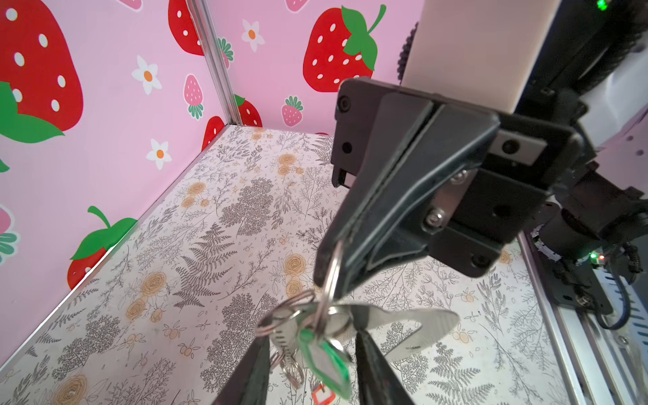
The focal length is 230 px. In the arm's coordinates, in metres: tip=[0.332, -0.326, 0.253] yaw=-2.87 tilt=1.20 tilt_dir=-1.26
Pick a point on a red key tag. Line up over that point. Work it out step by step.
Red key tag: at (318, 393)
Spot straight below the gripper: (333, 402)
Offset right in the image ≈ -0.018 m
Offset up in the image ≈ 0.009 m
Image right, in the arm's axes = (cos(yaw), sin(yaw)) = (cos(-2.87), sin(-2.87)) = (-0.963, -0.268)
Image up, in the arm's axes = (-sin(yaw), cos(yaw)) = (0.268, -0.963)
Move = offset right × image right + offset up × image up = -0.018 × (-0.963, -0.268) + 0.009 × (0.268, -0.963) = (0.020, -0.004) m
Goal = tip + move = (0.332, -0.326) + (0.020, -0.004) = (0.352, -0.330) m
Length of the move = √(0.020² + (-0.004)²) = 0.02040 m
Lined up already (within 0.02 m)? 0.02040 ≥ 0.02, so no
